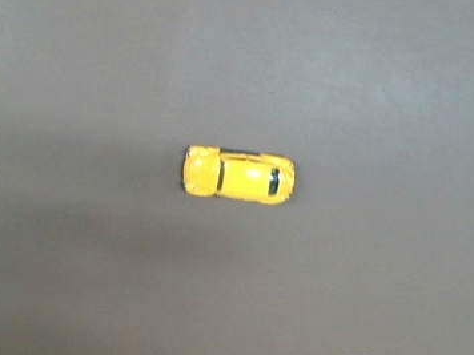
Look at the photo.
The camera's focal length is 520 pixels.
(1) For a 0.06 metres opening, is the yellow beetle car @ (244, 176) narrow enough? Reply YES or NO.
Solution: YES.
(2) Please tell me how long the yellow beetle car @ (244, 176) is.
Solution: Roughly 0.104 metres.
